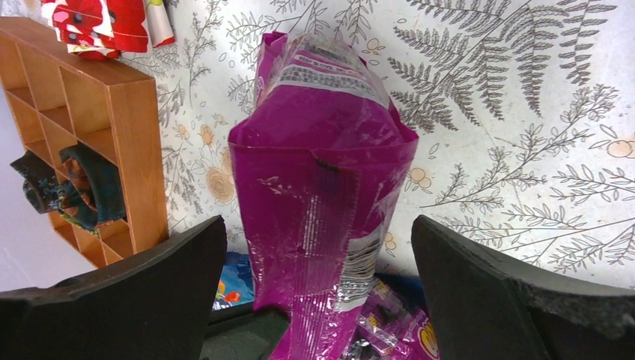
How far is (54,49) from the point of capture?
0.34 m

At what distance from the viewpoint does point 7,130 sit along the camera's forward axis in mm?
564

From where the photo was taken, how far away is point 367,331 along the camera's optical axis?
0.727 ft

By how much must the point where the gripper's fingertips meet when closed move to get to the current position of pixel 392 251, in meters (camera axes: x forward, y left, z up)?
(0.111, -0.059, -0.036)

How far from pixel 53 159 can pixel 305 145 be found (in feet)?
1.62

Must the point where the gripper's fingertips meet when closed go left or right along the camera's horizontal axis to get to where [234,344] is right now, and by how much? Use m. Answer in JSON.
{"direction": "left", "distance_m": 0.034}

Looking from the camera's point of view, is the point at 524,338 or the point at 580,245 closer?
the point at 524,338

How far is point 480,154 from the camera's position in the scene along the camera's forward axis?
0.20 m

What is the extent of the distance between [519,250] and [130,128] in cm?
36.1

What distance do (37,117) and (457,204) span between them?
22.54 inches

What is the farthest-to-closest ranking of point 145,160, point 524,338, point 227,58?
point 145,160
point 227,58
point 524,338

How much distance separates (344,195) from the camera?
10.3 cm

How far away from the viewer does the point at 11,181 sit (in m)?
0.55

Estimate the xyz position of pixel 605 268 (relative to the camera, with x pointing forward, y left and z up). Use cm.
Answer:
(18.6, -16.5, -4.9)

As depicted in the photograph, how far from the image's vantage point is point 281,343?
0.493 feet

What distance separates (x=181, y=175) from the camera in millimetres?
375

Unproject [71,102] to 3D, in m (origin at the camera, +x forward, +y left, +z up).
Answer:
(0.351, 0.273, 0.089)

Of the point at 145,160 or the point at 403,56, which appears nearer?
the point at 403,56

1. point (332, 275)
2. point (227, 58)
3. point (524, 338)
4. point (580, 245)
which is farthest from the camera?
point (227, 58)

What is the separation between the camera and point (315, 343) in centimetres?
15.2

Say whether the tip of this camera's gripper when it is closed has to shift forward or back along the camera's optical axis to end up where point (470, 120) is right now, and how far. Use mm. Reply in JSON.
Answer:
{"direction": "forward", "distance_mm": 44}

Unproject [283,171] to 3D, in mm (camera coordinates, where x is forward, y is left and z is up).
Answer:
(97, 11, 4)

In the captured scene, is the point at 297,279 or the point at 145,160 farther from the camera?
the point at 145,160

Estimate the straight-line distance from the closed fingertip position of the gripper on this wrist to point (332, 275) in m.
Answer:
0.03

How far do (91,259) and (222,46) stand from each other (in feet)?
1.49

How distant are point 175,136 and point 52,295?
31.8 centimetres

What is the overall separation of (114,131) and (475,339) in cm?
35.3
